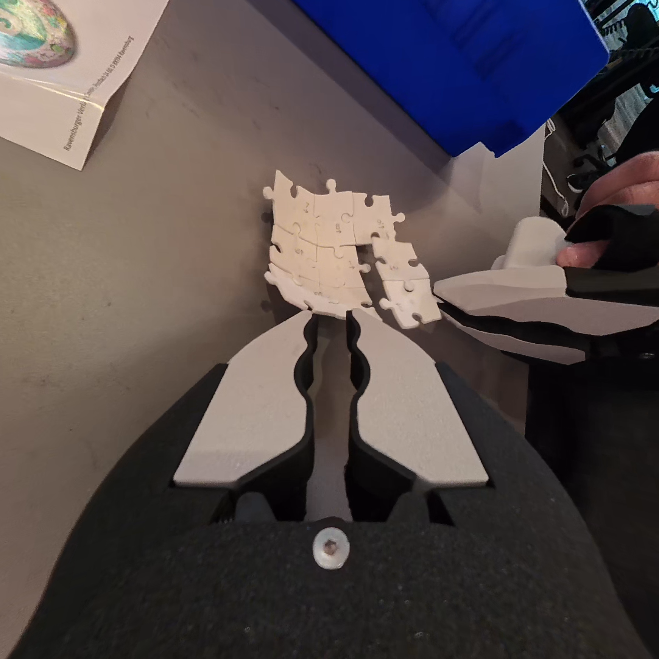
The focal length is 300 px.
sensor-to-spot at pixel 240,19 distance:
175 mm
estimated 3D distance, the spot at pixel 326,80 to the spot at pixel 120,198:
153 mm
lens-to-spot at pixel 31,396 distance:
104 mm
